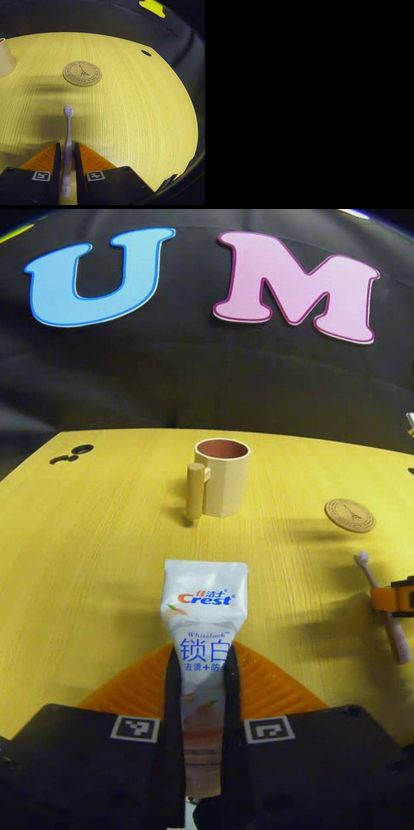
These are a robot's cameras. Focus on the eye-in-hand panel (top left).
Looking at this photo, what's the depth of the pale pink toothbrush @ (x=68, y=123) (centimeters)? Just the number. 16
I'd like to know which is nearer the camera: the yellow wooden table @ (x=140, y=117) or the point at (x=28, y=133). point at (x=28, y=133)
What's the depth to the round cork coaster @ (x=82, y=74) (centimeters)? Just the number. 23
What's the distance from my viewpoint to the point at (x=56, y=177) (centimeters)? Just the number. 6
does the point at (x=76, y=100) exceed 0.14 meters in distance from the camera yes
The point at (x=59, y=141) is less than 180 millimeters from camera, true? yes
